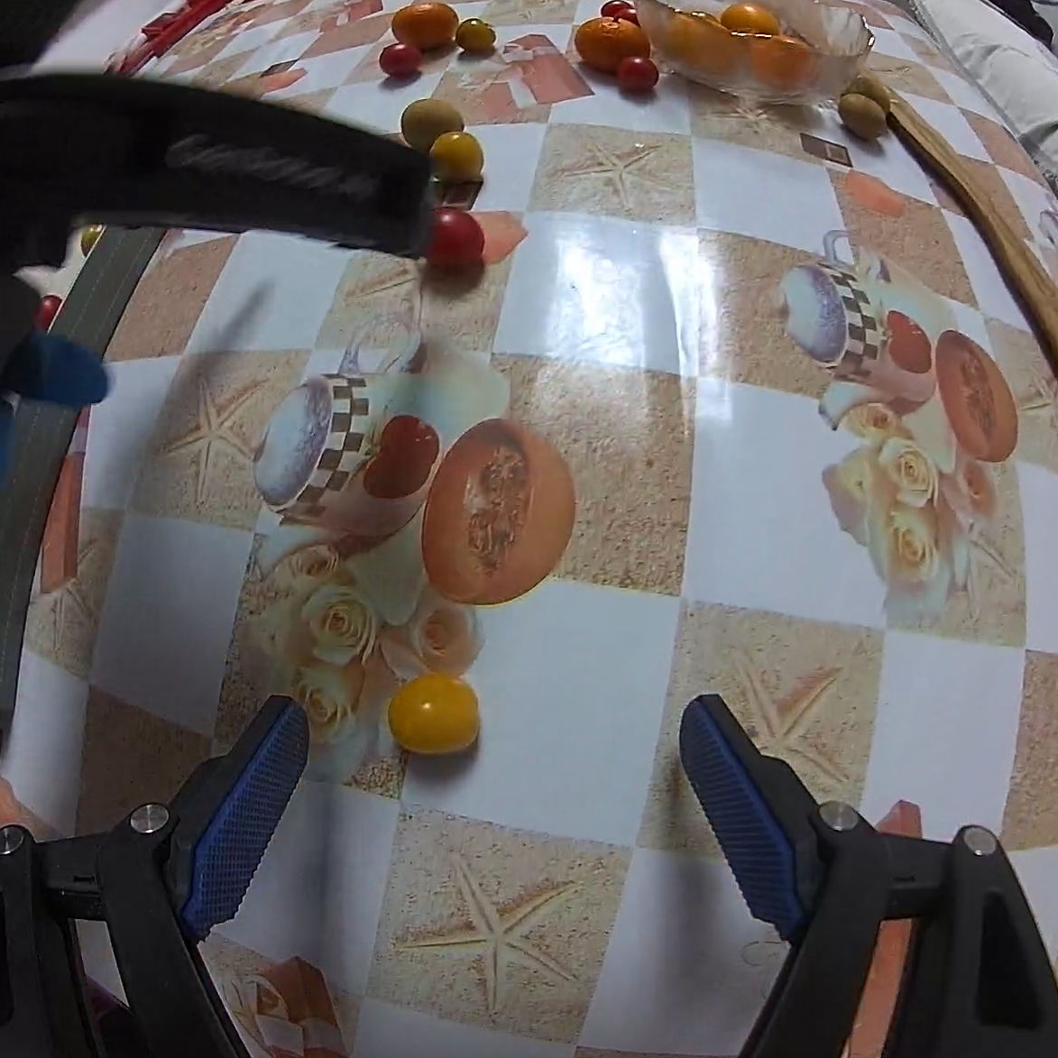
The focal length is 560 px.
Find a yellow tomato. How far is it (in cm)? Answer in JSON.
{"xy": [432, 712], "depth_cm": 12.5}
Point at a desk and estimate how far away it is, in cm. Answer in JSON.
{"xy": [777, 501], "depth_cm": 14.0}
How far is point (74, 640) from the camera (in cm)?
16.8
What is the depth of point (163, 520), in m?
0.17
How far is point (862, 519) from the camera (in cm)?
13.4
